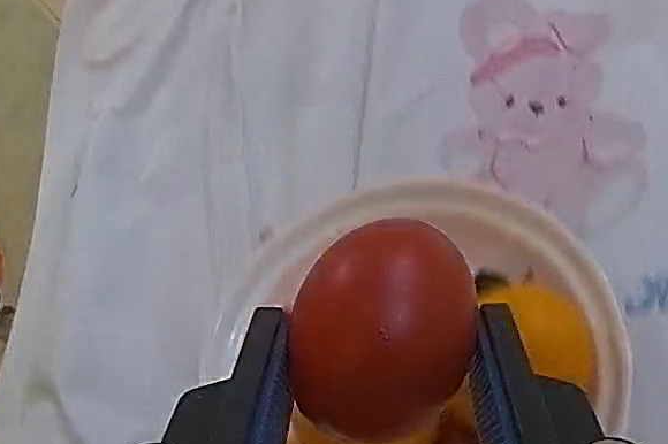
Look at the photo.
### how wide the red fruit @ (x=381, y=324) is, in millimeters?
Somewhere near 30 millimeters.

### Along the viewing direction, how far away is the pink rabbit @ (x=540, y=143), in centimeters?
The camera is 35.8 centimeters from the pink rabbit @ (x=540, y=143).

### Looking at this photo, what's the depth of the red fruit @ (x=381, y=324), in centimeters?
Its depth is about 10.7 centimeters.

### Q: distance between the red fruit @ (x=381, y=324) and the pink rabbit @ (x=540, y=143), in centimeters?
My estimate is 26.6 centimeters.

